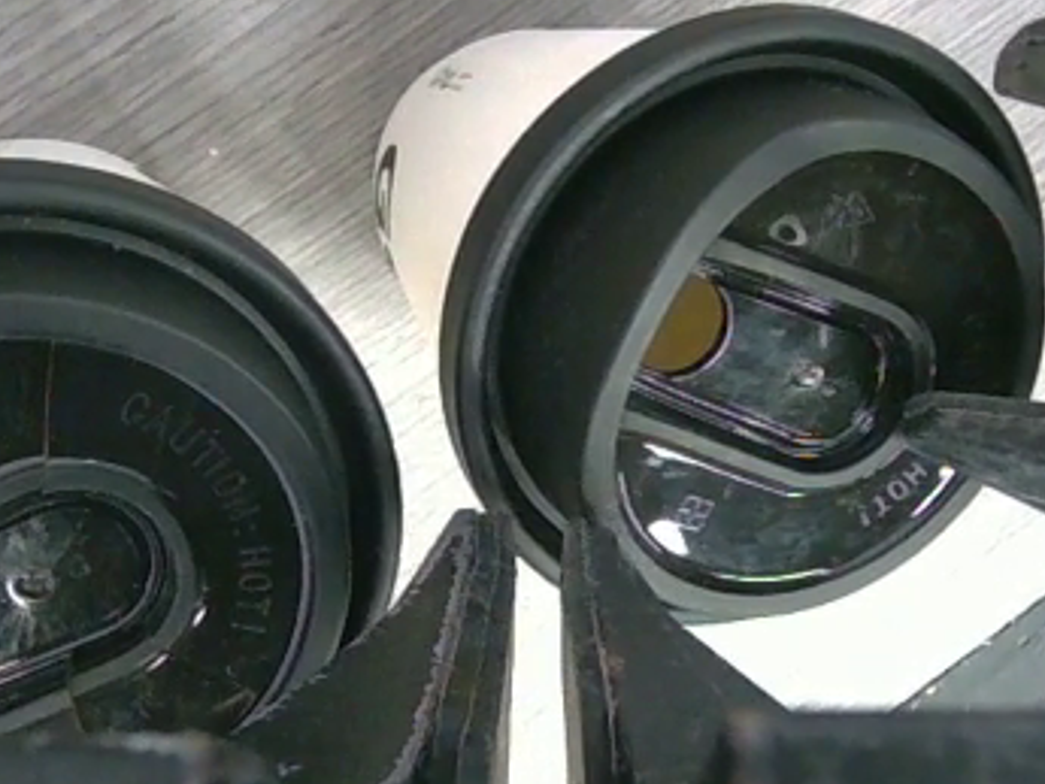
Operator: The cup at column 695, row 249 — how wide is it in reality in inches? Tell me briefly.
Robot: Around 3.1 in across.
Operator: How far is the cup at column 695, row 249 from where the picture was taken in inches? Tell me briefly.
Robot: Maybe 5.2 in.
